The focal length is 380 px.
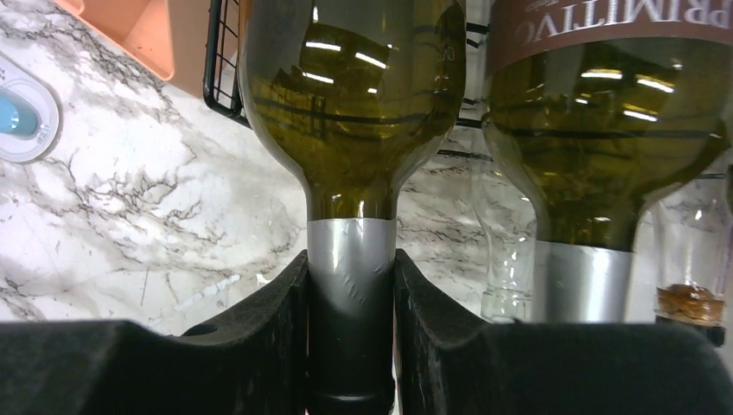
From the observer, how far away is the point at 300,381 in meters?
0.112

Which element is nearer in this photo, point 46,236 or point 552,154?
point 552,154

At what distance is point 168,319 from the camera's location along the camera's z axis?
29.5 cm

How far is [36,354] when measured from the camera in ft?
0.106

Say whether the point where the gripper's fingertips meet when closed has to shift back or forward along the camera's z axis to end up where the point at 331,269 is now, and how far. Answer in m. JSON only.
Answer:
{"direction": "back", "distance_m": 0.034}

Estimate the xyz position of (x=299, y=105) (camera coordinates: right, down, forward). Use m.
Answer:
(-0.020, -0.031, 0.109)

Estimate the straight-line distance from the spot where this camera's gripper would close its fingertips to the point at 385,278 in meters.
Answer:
0.033

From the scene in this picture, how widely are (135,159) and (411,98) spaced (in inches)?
10.78

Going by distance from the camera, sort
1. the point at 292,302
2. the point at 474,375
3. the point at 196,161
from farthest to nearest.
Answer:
the point at 196,161
the point at 292,302
the point at 474,375

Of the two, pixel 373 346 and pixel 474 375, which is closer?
pixel 474 375

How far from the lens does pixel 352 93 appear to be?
0.106 m

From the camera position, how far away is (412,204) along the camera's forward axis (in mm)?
275

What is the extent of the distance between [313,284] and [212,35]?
0.315 feet

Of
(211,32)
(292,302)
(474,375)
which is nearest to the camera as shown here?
(474,375)

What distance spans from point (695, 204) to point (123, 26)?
0.411 meters

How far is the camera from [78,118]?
0.302 metres

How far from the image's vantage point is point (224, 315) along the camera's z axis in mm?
85

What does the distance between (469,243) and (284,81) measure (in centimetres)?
19.9

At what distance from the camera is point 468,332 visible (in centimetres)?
7.0

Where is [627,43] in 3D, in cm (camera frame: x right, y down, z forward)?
(6.7, -4.3, 9.5)

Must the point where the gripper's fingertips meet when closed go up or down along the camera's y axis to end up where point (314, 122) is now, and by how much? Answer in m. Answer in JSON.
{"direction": "up", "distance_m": 0.044}

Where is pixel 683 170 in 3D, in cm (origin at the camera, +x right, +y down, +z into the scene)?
(9.1, -1.1, 10.7)

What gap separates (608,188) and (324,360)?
9.9 cm

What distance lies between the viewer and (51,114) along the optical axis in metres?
0.300

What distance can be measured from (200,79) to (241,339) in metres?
0.263

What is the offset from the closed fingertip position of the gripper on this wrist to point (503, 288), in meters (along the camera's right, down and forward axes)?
(0.102, 0.038, 0.120)
